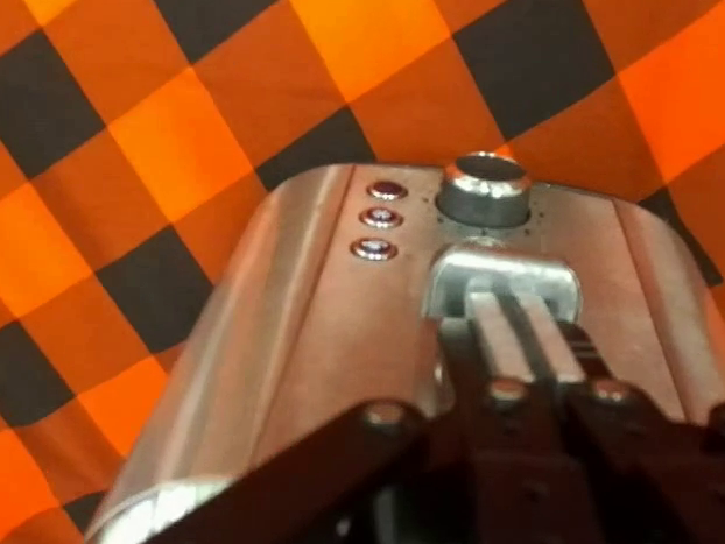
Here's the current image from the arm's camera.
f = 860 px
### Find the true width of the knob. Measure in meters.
0.022m.

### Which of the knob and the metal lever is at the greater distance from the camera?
The knob.

